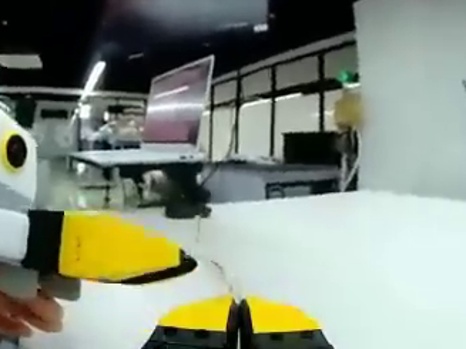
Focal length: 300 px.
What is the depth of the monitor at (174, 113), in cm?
84.7
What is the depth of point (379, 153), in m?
2.709
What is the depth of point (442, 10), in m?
2.116
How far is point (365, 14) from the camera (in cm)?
278.3
